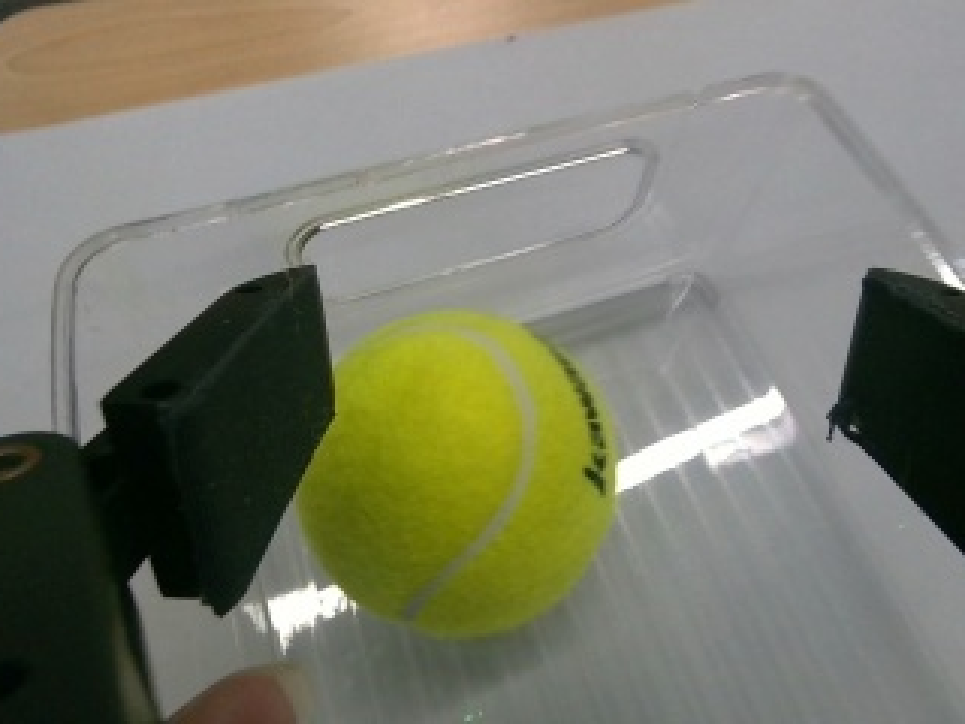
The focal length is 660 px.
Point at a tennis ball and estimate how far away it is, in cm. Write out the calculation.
Position in the image: (459, 493)
Edge pixels: (417, 629), (511, 323)
Size in pixels = √((511 − 417)² + (629 − 323)²) = 320 px
Actual size ≈ 6.2 cm
Depth = focal length × actual size ÷ size in pixels = 660 × 6.2 ÷ 320 = 12.8 cm
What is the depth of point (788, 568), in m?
0.17
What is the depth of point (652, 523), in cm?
17.2
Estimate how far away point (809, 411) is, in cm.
19.1
